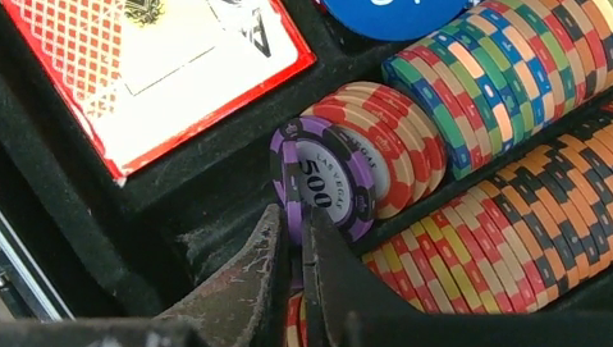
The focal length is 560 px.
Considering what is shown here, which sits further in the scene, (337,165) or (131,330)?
(337,165)

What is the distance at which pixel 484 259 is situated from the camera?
14.7 centimetres

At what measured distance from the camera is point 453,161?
149 millimetres

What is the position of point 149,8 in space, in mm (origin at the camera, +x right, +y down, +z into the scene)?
(-43, -45, 148)

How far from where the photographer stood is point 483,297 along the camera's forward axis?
146 mm

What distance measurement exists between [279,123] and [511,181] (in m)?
0.067

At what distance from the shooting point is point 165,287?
0.524 ft

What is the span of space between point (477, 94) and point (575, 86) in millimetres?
27

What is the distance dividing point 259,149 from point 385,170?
3.8 centimetres

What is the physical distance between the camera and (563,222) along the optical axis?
145 millimetres

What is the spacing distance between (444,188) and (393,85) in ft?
0.112

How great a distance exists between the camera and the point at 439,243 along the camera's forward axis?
0.152m

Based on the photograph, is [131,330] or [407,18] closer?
[131,330]

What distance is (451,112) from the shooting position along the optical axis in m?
0.138

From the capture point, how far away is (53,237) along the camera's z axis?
143mm

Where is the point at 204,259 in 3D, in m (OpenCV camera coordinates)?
(-0.033, 0.027, 0.179)

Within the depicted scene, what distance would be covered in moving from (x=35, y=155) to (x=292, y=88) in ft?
0.229

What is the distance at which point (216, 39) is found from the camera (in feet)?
0.493

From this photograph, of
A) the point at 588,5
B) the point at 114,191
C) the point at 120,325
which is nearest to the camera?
the point at 120,325

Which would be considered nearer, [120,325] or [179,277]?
[120,325]

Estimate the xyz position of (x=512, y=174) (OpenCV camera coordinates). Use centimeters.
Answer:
(5.8, 0.0, 15.5)

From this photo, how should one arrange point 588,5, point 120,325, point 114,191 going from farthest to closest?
point 114,191 → point 588,5 → point 120,325

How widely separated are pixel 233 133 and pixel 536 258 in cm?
8.9
